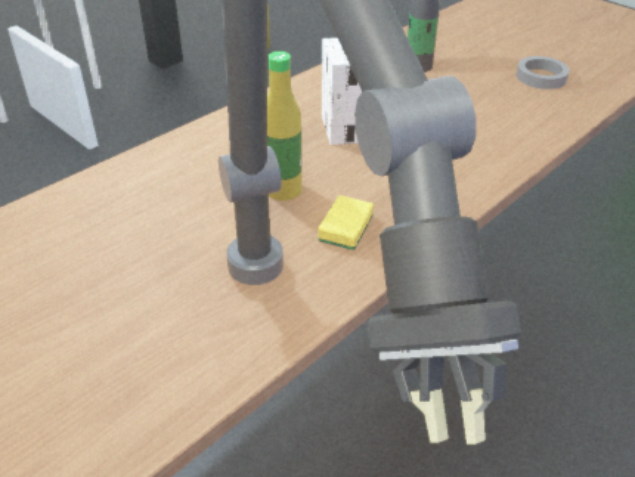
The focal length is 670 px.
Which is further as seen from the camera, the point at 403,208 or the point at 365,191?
the point at 365,191

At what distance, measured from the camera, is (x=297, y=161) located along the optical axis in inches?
40.26

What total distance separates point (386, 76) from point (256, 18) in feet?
0.863

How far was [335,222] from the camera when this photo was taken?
3.207 feet

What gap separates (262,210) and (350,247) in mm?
170

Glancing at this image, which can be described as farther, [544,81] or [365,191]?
[544,81]

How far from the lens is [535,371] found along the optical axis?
1.617 meters

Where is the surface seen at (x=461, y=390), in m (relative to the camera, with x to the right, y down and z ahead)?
(0.090, 0.095, 0.421)

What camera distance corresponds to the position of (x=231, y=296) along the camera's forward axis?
90.0 cm

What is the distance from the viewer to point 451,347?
16.27 inches

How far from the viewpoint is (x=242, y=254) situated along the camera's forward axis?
0.903 metres

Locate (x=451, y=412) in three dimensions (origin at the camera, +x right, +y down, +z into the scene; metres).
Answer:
(0.302, 0.394, 1.529)

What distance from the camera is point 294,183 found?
104.4 cm

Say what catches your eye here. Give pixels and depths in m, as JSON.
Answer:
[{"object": "sponge", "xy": [346, 222], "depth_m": 0.978}, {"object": "bottle", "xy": [424, 14], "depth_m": 1.309}]

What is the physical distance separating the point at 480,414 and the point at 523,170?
2.545 feet

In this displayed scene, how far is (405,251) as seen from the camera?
42.4cm

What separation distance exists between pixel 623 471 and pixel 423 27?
1016 millimetres
